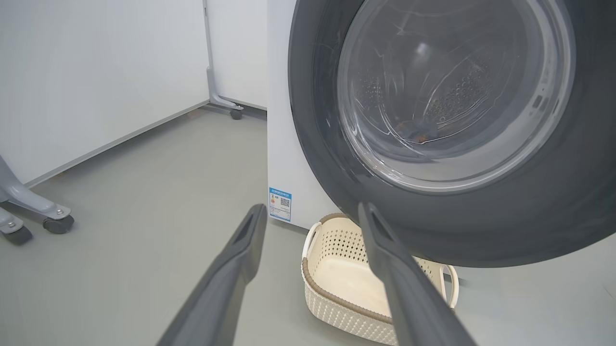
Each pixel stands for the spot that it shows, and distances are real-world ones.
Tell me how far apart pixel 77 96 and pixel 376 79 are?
0.796 meters

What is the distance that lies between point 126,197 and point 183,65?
601 mm

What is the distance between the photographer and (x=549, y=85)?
29.7 cm

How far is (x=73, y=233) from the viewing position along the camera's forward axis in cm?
45.3

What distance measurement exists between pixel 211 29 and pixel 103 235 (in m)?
0.861

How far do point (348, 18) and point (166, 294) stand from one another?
555 millimetres

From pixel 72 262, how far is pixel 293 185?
0.448m

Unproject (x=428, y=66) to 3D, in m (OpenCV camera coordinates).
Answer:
(0.193, -0.188, 0.369)

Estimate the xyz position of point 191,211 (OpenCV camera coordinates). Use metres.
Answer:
(-0.291, 0.070, 0.575)

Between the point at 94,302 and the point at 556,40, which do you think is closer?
the point at 556,40

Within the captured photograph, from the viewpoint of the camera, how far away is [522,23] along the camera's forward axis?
285 mm

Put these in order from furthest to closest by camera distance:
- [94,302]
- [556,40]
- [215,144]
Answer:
[215,144]
[94,302]
[556,40]

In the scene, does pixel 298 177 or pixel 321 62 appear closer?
pixel 321 62

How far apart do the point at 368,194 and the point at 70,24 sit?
83.5 centimetres

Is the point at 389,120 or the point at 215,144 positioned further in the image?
the point at 215,144

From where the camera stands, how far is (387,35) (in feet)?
1.171

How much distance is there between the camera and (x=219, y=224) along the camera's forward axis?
22.41 inches

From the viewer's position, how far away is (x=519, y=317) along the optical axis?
1.888 ft

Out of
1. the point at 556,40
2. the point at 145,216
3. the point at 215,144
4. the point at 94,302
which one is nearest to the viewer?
the point at 556,40

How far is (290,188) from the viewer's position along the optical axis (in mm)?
543

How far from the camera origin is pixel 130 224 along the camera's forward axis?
0.503m

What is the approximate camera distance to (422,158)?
41.4 cm

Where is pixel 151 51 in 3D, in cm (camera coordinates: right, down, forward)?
(-53.0, -44.6, 76.1)
